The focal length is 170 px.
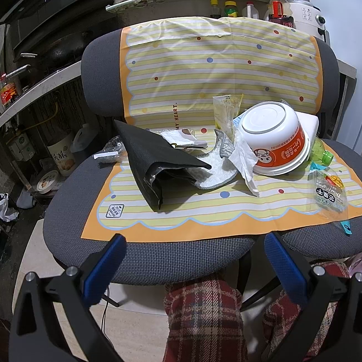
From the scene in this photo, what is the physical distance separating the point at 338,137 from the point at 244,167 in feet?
2.502

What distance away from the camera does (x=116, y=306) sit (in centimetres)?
52.7

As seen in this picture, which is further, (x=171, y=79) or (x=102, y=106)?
(x=102, y=106)

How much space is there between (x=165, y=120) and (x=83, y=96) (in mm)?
753

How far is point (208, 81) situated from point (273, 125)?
0.228 m

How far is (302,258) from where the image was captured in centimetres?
6.7

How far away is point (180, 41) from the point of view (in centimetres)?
33.1

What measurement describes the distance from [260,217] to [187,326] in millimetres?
192

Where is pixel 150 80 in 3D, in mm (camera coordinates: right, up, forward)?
(-82, 262, 389)

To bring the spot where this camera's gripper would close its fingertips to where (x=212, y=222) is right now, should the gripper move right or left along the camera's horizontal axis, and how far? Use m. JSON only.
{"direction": "right", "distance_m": 0.033}

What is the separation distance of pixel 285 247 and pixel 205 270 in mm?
142

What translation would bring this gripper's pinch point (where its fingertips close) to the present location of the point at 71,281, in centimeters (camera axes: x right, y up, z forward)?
(-6.2, -0.5, -7.2)

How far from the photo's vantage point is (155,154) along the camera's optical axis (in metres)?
0.227

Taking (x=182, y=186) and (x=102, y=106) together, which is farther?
(x=102, y=106)

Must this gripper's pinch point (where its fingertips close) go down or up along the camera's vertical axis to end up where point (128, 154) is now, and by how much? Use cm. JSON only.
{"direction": "up", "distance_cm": 8.0}

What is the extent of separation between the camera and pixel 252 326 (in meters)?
0.417

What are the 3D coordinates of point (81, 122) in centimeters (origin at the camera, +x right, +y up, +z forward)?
(-64.4, 37.5, 92.9)

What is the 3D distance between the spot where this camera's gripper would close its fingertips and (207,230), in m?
0.098

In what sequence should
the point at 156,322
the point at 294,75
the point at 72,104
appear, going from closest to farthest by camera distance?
1. the point at 294,75
2. the point at 156,322
3. the point at 72,104

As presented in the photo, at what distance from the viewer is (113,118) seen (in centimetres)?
46.2

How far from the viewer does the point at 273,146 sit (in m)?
0.234

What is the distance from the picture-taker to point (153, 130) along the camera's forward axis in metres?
0.473

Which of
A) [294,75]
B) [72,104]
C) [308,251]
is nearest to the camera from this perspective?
[308,251]

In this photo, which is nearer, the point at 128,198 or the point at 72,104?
the point at 128,198

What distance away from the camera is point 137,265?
0.204m

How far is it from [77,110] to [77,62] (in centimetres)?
56.2

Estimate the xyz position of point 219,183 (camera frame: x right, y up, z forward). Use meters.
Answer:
(0.062, -0.004, 0.277)
